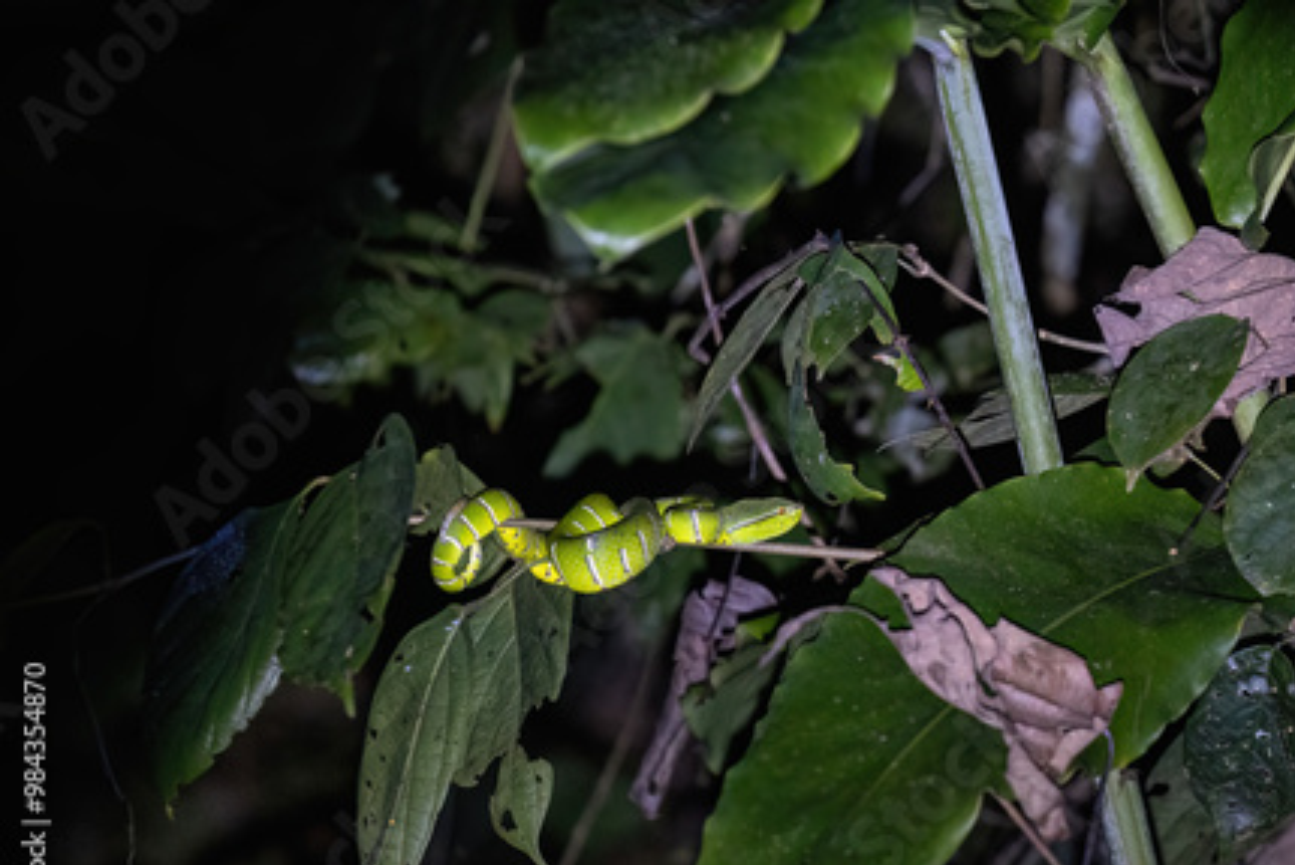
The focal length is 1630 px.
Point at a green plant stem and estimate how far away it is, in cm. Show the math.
Pixel: (995, 251)
Endpoints: (944, 31), (1043, 471)
Span in pixels = √((1043 - 944)² + (471 - 31)²) = 451 px
Physical span ≈ 18.7 cm
Distance from the camera = focal length × physical span / span in pixels = 1630 × 18.7 / 451 = 67.6 cm
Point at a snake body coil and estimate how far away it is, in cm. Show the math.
Pixel: (597, 537)
Endpoints: (432, 553), (799, 516)
Span in pixels = √((799 - 432)² + (553 - 516)²) = 369 px
Physical span ≈ 18.3 cm
Distance from the camera = focal length × physical span / span in pixels = 1630 × 18.3 / 369 = 80.8 cm
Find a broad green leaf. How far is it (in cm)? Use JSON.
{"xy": [832, 806], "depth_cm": 63.1}
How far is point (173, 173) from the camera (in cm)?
114.2
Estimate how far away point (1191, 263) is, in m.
0.687
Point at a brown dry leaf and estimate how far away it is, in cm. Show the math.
Pixel: (1004, 688)
Endpoints: (889, 568), (1070, 767)
Span in pixels = √((1070 - 889)² + (767 - 568)²) = 269 px
Physical span ≈ 10.7 cm
Distance from the camera = focal length × physical span / span in pixels = 1630 × 10.7 / 269 = 64.8 cm
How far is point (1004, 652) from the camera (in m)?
0.655
